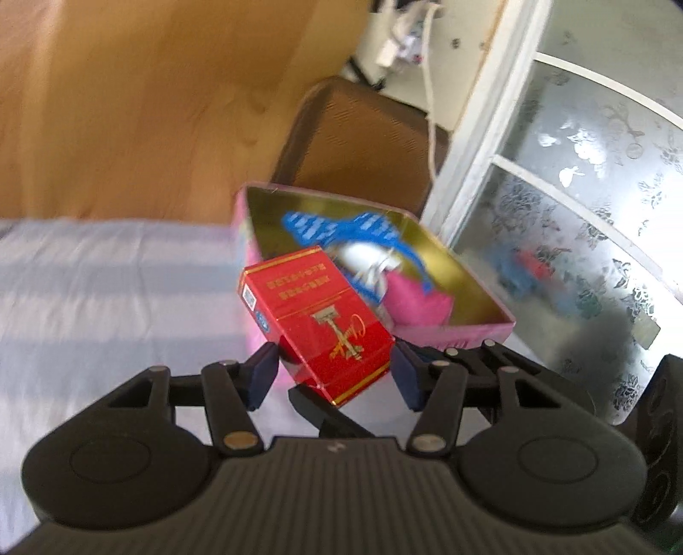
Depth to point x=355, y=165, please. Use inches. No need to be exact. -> I'd say 21 inches.
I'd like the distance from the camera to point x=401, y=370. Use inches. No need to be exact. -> The camera is 5 inches from point x=401, y=370.
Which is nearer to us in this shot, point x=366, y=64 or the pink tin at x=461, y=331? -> The pink tin at x=461, y=331, by the look of it.
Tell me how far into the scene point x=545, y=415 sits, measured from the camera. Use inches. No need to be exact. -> Point x=545, y=415 sits about 2 inches away.
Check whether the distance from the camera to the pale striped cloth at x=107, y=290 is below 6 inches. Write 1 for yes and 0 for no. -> 0
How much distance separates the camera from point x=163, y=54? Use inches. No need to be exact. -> Its depth is about 11 inches.
